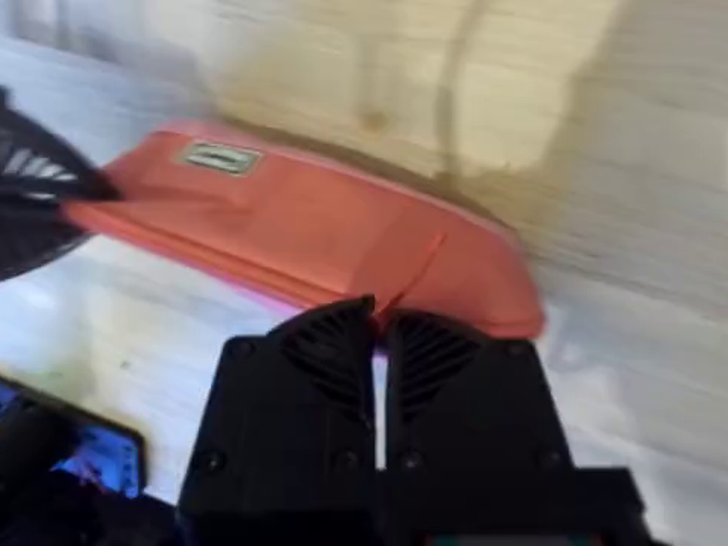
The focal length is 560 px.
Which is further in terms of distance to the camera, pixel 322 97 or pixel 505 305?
pixel 322 97

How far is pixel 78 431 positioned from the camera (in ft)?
1.544

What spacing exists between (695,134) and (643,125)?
2.2 cm

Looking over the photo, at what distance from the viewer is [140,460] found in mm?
466

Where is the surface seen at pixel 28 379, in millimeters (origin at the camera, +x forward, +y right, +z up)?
(478, -285, -91)

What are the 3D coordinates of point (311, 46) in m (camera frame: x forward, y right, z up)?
(0.283, -0.027, 0.116)

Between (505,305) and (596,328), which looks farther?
(596,328)

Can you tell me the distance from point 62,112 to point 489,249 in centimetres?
28.6

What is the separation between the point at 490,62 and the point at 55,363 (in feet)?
1.337

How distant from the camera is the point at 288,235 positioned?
0.229 metres

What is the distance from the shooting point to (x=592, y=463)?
330mm

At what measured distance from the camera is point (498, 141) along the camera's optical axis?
272 millimetres

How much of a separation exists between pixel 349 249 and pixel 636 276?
153 millimetres

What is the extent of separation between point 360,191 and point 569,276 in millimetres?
124

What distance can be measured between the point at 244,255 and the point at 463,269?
8.8 centimetres

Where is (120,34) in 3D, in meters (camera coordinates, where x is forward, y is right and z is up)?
(0.317, -0.139, 0.136)

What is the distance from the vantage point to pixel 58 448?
0.469 metres

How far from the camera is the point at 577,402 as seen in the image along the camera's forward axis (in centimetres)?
31.7

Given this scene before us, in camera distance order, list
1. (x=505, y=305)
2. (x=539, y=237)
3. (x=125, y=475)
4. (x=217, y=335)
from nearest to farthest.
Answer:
(x=505, y=305) < (x=539, y=237) < (x=217, y=335) < (x=125, y=475)

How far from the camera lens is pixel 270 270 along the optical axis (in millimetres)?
221

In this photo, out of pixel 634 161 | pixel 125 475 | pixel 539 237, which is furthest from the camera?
pixel 125 475

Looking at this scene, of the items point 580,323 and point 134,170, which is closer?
point 134,170

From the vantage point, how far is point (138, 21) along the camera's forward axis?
1.016 ft
